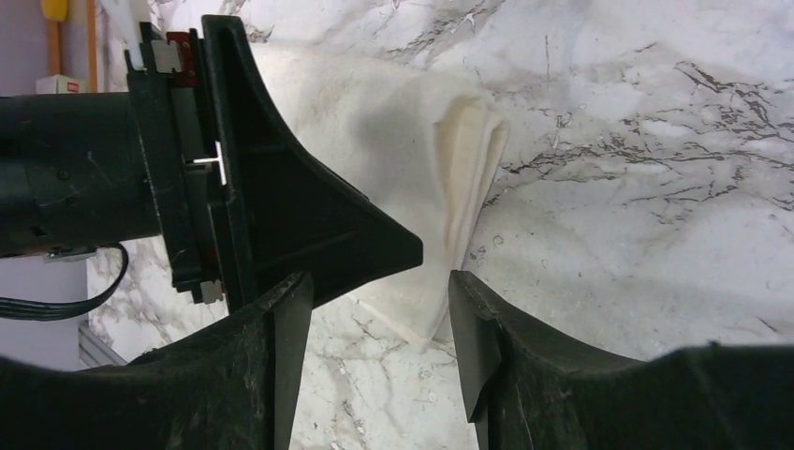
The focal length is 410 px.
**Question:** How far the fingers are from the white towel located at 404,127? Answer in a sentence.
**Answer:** I estimate 5.2 inches.

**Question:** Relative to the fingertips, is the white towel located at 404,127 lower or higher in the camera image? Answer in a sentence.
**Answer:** In the camera image, the white towel located at 404,127 appears higher than the fingertips.

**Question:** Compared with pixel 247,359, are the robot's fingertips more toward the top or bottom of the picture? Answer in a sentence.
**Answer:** The robot's fingertips are nearer the top of the picture than pixel 247,359.

